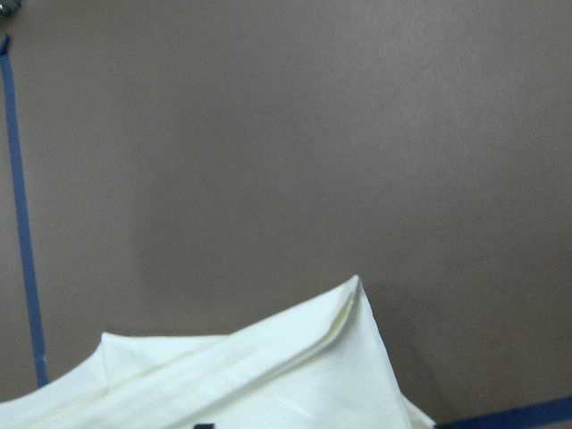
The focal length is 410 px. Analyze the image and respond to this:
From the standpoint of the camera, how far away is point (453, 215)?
0.719 feet

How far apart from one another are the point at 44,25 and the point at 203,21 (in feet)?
0.480

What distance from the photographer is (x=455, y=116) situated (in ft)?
0.747

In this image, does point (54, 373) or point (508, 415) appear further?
point (54, 373)

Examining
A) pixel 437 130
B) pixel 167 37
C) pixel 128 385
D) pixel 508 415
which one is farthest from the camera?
pixel 167 37

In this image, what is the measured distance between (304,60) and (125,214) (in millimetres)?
155

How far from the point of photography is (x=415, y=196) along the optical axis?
0.743 feet

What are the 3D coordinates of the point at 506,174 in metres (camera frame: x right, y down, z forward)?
(0.114, -0.020, 0.215)

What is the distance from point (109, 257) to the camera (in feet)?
0.907

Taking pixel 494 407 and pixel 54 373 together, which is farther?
pixel 54 373

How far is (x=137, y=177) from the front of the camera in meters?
0.281

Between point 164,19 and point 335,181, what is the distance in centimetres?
17.8

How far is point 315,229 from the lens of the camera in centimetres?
24.0

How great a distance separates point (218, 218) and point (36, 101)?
188mm

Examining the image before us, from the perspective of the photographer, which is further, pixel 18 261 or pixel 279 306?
pixel 18 261

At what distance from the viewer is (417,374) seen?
210 millimetres

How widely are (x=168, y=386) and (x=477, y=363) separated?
17.4 cm

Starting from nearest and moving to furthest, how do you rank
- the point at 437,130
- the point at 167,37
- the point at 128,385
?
1. the point at 437,130
2. the point at 128,385
3. the point at 167,37

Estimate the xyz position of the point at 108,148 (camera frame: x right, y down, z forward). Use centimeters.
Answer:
(-12.6, -4.6, 29.2)

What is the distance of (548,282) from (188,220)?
0.203 meters

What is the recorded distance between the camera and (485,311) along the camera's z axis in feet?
0.678

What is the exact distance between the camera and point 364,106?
0.801 ft

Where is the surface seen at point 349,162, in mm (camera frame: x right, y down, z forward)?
(36, -30, 240)
